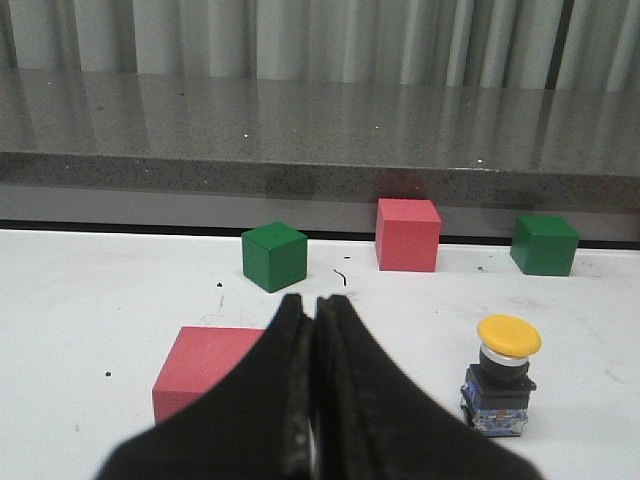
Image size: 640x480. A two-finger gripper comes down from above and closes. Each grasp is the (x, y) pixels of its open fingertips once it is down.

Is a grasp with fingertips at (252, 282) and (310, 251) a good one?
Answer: Yes

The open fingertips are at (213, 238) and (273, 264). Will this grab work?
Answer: No

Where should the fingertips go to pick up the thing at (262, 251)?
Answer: [[235, 262], [312, 261]]

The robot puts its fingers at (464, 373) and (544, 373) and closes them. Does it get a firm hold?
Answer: Yes

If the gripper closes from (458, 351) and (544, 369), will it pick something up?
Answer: Yes

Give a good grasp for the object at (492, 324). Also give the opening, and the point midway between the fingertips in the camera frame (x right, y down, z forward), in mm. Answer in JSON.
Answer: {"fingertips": [[457, 367], [544, 368]], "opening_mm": 58, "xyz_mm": [118, 99, 324]}

